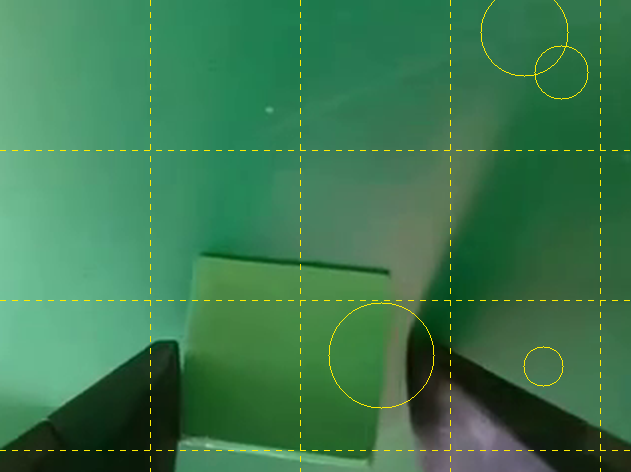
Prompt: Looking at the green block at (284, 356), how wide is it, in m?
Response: 0.030 m

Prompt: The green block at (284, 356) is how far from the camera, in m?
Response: 0.094 m

